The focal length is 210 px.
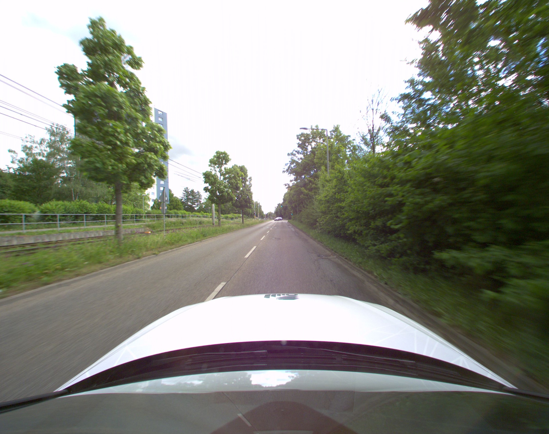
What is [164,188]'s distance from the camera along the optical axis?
10.8m

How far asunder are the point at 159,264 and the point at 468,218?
7.88m

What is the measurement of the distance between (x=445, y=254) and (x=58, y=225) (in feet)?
85.7

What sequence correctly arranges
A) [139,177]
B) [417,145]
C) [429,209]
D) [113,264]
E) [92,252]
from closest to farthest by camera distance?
[429,209]
[417,145]
[113,264]
[92,252]
[139,177]

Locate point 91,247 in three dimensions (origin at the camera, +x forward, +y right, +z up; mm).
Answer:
(7341, -6669, -1104)

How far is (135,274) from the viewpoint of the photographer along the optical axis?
18.7ft

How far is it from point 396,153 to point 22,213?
2393 cm

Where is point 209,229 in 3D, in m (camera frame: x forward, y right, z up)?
(16.53, -5.57, -1.10)

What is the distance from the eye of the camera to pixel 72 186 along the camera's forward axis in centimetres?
3877

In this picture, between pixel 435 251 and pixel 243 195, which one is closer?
pixel 435 251

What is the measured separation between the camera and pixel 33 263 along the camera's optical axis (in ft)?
16.1

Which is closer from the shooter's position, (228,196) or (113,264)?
(113,264)

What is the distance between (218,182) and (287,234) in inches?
340

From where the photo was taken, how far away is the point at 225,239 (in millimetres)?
14802

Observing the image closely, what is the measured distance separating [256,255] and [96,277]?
4.87m

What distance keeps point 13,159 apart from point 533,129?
75.1m

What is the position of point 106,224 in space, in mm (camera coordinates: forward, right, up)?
(23521, -19645, -963)

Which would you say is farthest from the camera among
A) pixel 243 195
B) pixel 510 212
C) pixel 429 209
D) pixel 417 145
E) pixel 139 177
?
pixel 243 195

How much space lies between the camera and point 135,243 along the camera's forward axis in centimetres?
842

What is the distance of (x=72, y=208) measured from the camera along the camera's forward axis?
19307 mm

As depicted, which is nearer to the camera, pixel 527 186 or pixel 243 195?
pixel 527 186

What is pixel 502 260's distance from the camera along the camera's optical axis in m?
2.34

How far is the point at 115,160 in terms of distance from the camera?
7.26 metres
